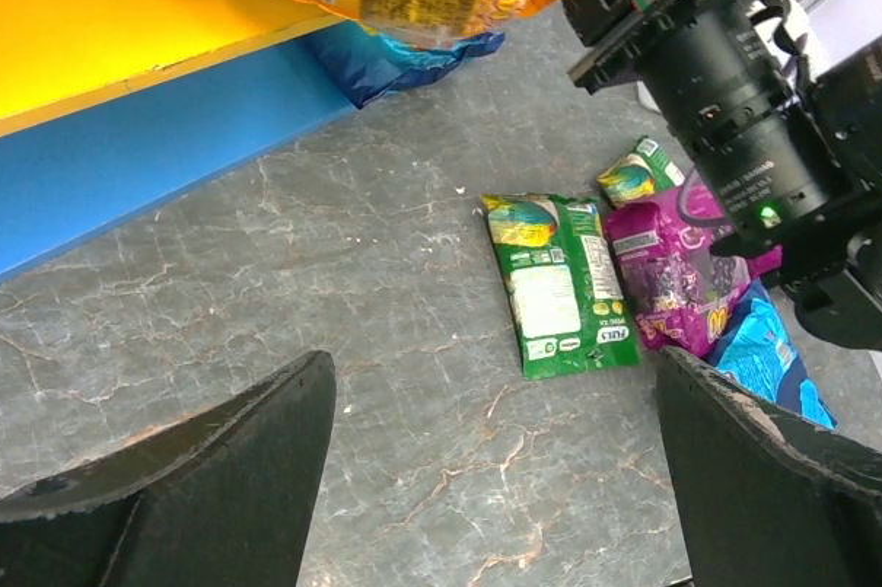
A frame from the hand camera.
> Is the strip of image to the left of the yellow board near (34,22) narrower than the strip to its right?
yes
> Which way, left or right, should the yellow board near (34,22) be pushed, as seen from the camera, to bring it to the middle of the picture?
right
